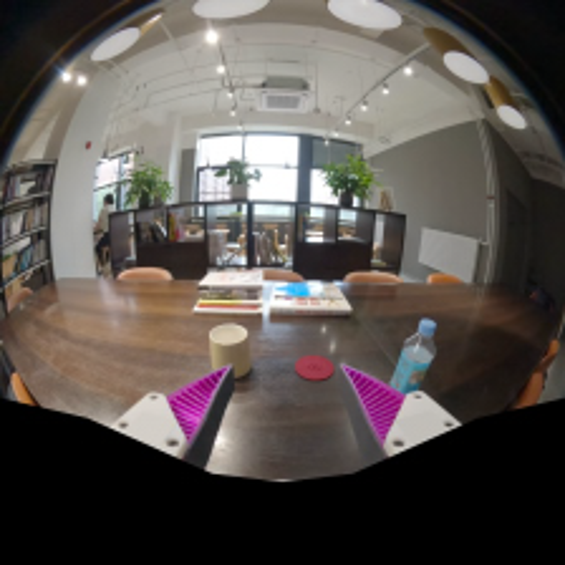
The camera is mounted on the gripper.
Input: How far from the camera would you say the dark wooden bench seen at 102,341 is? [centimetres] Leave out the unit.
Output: 46.2
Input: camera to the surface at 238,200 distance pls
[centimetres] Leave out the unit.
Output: 172.8
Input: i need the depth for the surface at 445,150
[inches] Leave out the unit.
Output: 100.9
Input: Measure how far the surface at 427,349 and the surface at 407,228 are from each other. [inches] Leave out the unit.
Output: 194.1
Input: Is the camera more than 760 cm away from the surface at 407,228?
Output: No.
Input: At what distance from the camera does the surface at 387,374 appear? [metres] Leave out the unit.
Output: 0.434
